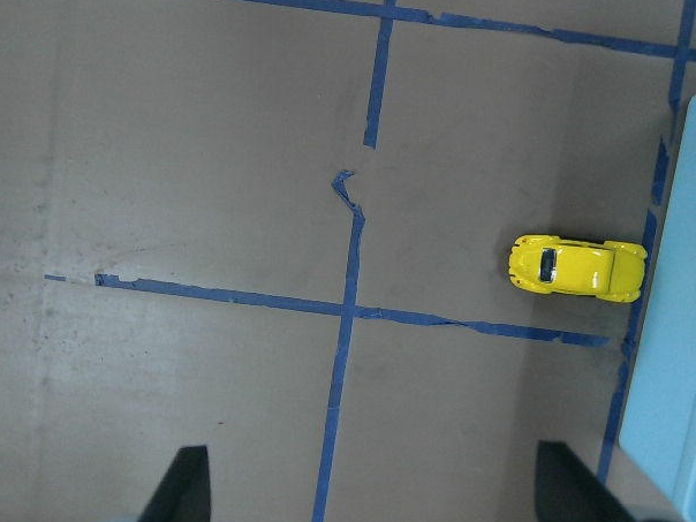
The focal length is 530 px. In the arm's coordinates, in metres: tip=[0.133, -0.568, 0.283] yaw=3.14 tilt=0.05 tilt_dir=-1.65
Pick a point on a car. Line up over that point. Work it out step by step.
Car: at (579, 267)
Going straight down, the gripper lands at: (344, 317)
Error right in the image ≈ 0.178 m
Error up in the image ≈ 0.040 m
Image right, in the arm's axes = (cos(yaw), sin(yaw)) = (cos(3.14), sin(3.14)) = (-1.000, 0.002)
Image up, in the arm's axes = (-sin(yaw), cos(yaw)) = (-0.002, -1.000)
Move = error right × image right + error up × image up = 0.178 × (-1.000, 0.002) + 0.040 × (-0.002, -1.000) = (-0.178, -0.040) m
New position = tip + move = (0.133, -0.568) + (-0.178, -0.040) = (-0.045, -0.608) m
Length of the move = √((-0.178)² + (-0.040)²) = 0.182 m
Lined up before the move (within 0.02 m)? 0.182 ≥ 0.02, so no
